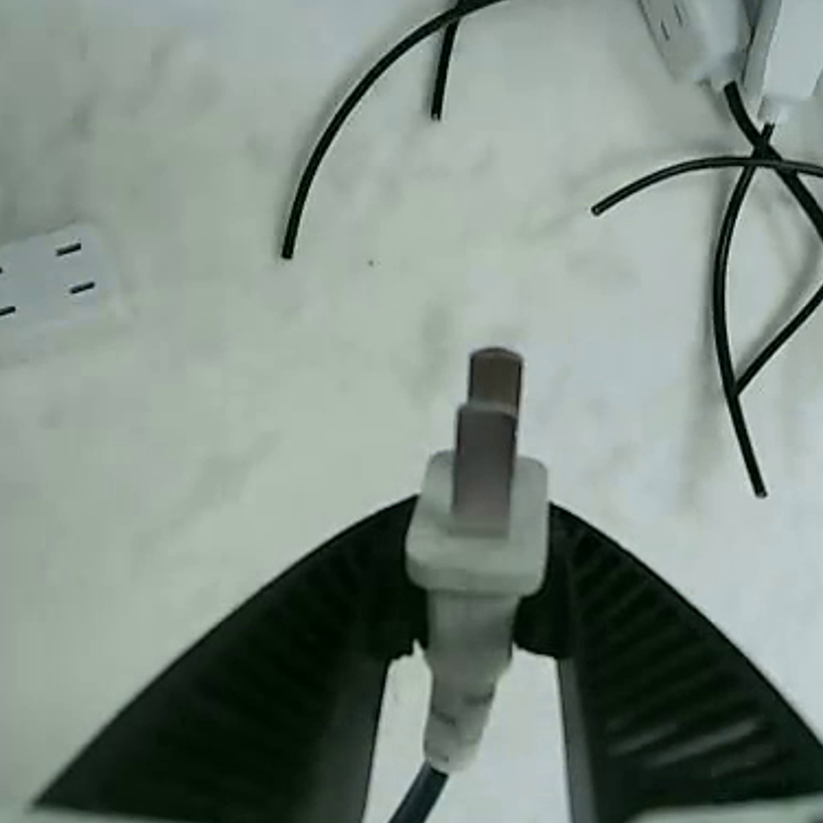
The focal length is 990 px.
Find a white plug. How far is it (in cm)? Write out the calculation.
Location: (482, 502)
Endpoints: (408, 561), (546, 561)
Size in pixels = 546 - 408 = 138 px
Physical size ~ 1.6 cm
Distance = focal length * physical size / size in pixels = 990 * 1.6 / 138 = 11.5 cm
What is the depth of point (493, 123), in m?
0.337
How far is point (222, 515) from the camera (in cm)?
30.7
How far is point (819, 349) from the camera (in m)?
0.341
